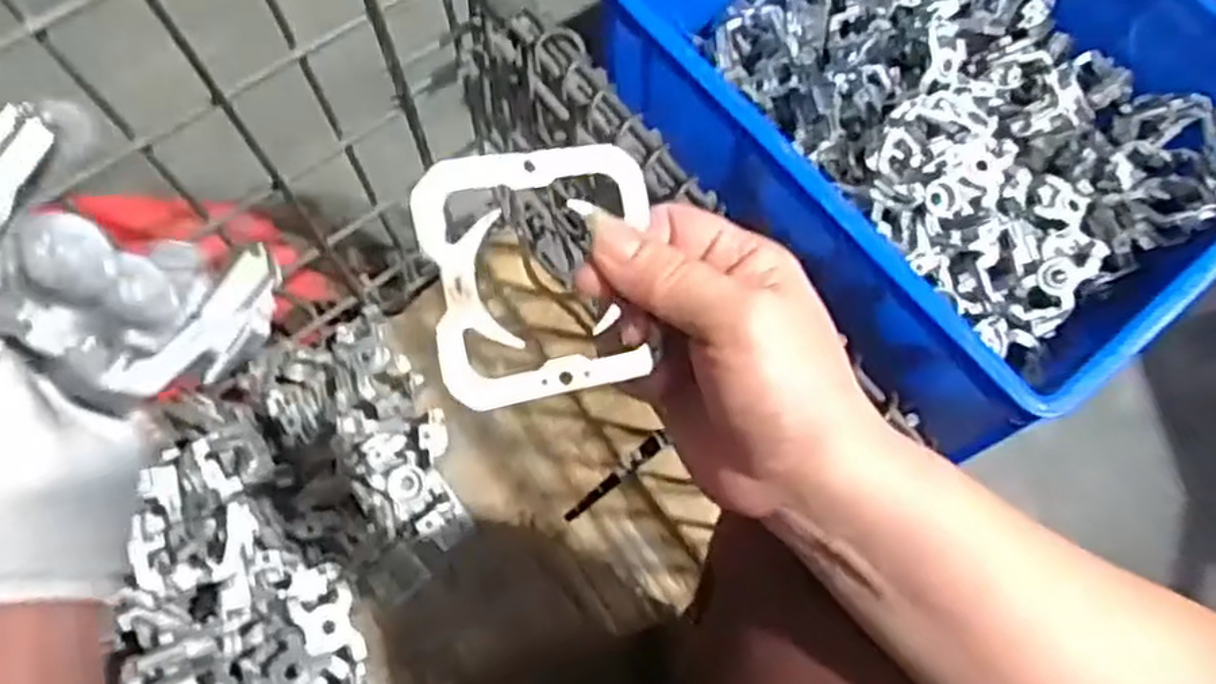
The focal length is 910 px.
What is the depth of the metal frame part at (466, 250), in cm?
28.6
